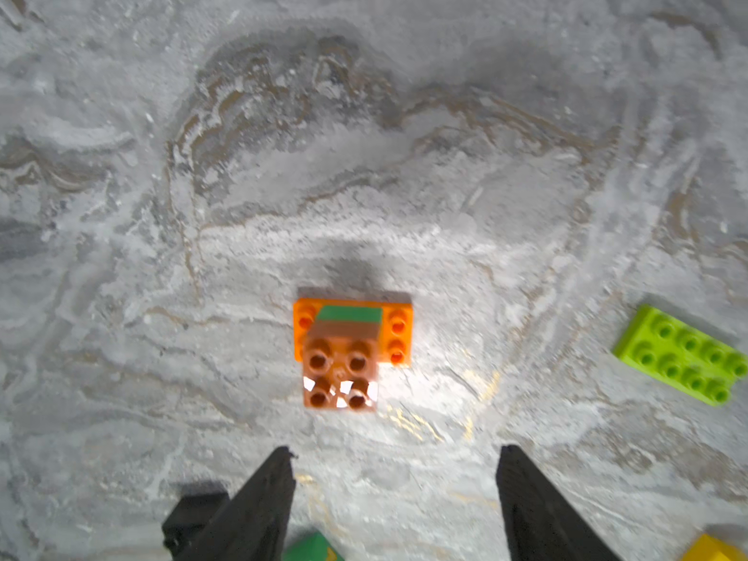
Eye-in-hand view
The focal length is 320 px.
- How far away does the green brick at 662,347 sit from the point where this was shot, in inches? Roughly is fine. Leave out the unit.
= 7
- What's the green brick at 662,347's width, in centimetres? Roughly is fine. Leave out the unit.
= 3
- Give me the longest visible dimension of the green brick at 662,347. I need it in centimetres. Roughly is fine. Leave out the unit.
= 7
